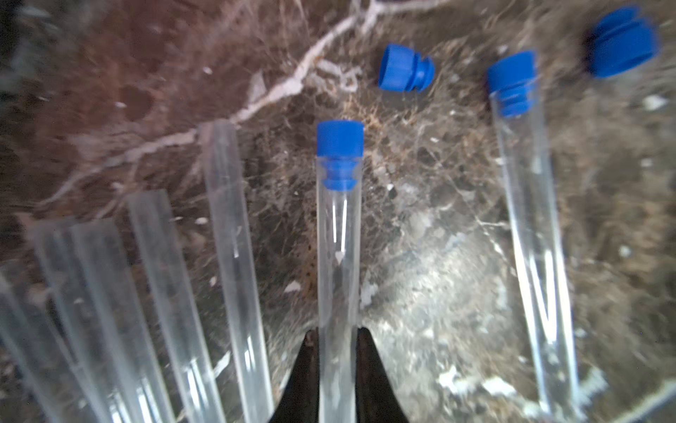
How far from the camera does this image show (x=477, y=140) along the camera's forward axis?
0.11 m

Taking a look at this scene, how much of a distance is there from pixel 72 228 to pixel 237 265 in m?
0.09

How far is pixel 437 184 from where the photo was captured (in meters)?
0.11

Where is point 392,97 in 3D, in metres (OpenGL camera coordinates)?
(0.027, 0.045, -0.107)

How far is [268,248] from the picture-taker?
0.12 meters

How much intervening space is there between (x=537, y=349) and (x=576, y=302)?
2.7cm

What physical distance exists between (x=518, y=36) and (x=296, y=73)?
9.8cm

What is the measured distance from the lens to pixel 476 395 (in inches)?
4.66

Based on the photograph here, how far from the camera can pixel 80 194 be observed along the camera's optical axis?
12.0cm

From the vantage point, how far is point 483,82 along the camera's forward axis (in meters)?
0.10

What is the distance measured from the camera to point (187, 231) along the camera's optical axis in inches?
4.66

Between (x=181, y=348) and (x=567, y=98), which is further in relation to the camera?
(x=181, y=348)

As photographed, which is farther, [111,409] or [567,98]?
[111,409]

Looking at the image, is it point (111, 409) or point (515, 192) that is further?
point (111, 409)

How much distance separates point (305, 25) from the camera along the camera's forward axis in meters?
0.11

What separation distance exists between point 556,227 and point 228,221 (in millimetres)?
153

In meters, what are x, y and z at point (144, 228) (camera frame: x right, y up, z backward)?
(-0.095, -0.011, -0.119)

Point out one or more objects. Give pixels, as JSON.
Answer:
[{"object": "clear test tube", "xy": [337, 256]}]
